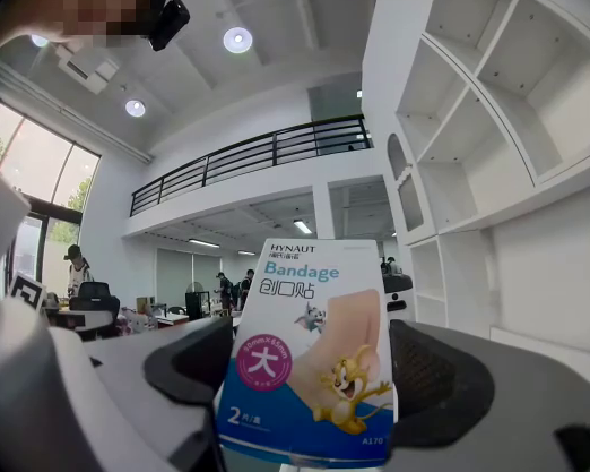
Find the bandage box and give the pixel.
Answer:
(309, 351)

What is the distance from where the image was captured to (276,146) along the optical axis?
107.39 inches

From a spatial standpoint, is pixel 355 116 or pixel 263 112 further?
pixel 263 112

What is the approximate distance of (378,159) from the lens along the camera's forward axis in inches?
80.10

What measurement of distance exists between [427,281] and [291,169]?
2.181 meters

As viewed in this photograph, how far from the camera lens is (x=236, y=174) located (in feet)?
9.568

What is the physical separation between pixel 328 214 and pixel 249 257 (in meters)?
3.970

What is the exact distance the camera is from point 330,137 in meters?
2.517

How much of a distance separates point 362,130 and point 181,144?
4172mm

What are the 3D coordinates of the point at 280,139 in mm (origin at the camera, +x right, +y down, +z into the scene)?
(-264, -1648, 2724)

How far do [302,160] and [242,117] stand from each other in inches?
81.68

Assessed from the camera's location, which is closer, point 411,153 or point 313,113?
point 411,153

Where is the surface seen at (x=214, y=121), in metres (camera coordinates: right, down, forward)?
(-1.918, -2.635, 3.402)

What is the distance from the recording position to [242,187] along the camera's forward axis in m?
2.565

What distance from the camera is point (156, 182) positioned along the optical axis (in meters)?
3.638

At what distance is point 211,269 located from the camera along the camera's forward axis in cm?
580.3

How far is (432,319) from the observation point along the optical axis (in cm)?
65.2

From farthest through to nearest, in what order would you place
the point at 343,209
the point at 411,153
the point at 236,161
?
the point at 343,209
the point at 236,161
the point at 411,153
